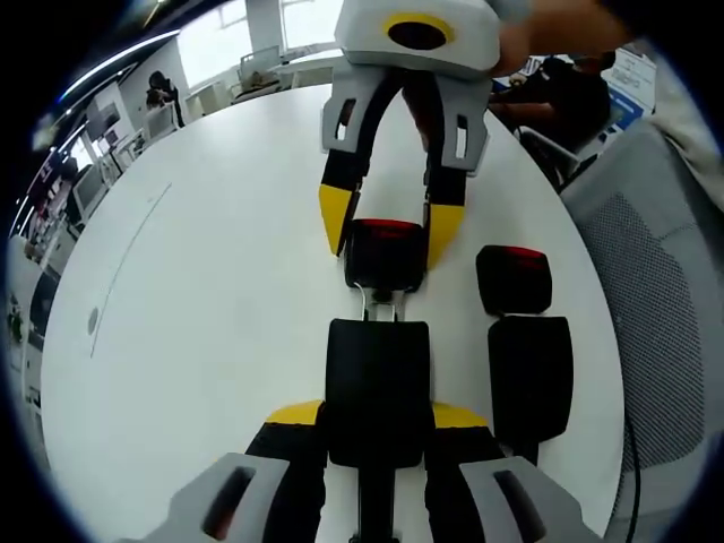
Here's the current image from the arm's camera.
deeper object, the surface at [532, 136] vs the surface at [283, 248]	surface at [532, 136]
the surface at [247, 404] distance from viewpoint (millimeters)	120
estimated depth of the surface at [477, 197] (millimeters)	203
which nearer the surface at [311, 103] vs the surface at [307, 420]	surface at [307, 420]
the surface at [207, 276] z distance from camera (millimeters)	162
3D distance between the surface at [283, 248] and the surface at [532, 136] (millimeters)	841
